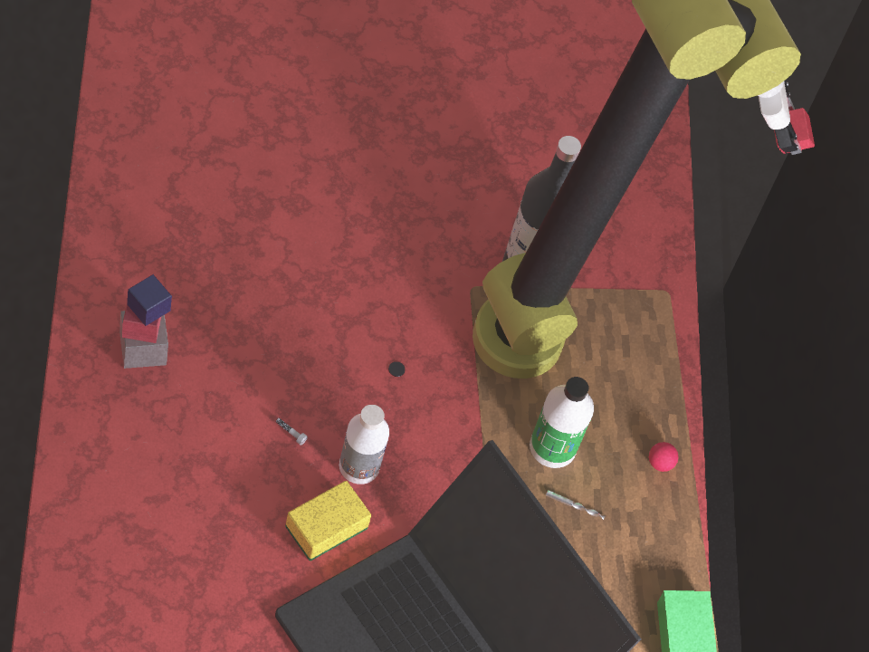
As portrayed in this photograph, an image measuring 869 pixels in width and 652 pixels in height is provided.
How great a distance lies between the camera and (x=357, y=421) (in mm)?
2998

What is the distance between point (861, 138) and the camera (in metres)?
3.66

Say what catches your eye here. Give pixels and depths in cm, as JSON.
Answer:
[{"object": "block", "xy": [149, 300], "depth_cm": 301.7}, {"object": "coin", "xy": [396, 369], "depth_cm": 318.1}]

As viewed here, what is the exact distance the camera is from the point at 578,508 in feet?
10.20

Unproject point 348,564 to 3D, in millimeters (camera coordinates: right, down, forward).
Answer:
(-112, 309, 3023)

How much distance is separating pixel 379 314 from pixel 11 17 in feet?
5.38

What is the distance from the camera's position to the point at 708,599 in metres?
3.03

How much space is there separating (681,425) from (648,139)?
542mm

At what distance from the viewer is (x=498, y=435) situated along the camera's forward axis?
3153 mm

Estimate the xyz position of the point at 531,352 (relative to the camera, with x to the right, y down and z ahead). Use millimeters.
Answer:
(132, 36, 3159)

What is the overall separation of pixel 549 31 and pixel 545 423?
732 mm

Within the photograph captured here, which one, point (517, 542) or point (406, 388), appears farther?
point (406, 388)

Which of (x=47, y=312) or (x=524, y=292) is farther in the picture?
(x=47, y=312)

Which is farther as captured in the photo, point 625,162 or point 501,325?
point 501,325

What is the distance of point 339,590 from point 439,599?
0.13 m

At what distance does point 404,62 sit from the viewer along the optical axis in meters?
3.45

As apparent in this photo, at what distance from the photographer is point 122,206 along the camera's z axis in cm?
325.2

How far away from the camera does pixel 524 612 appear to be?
9.634 ft
